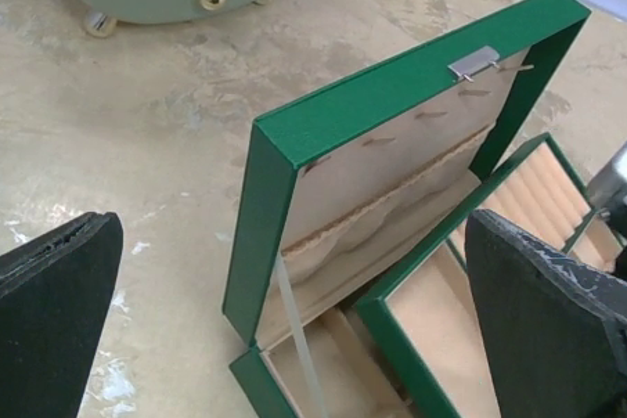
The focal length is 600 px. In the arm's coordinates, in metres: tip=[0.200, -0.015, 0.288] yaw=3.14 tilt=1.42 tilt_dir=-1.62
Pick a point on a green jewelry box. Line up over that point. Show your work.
Green jewelry box: pixel (375, 154)
Going straight down, the gripper lands at: (157, 397)
Gap right in the picture ≈ 0.083 m
Gap up in the picture ≈ 0.105 m
Picture right, in the arm's axes = (cos(yaw), sin(yaw)) = (cos(3.14), sin(3.14)) = (-1.000, 0.002)
Picture up, in the arm's axes = (-sin(yaw), cos(yaw)) = (-0.002, -1.000)
Move = gap right · picture right + gap up · picture up = 0.083 · (-1.000, 0.002) + 0.105 · (-0.002, -1.000) = (-0.083, -0.105) m
New position = tip + move = (0.200, -0.015) + (-0.083, -0.105) = (0.117, -0.120) m
Length of the move = √((-0.083)² + (-0.105)²) = 0.134 m
Already lined up (within 0.02 m)? 0.134 ≥ 0.02, so no
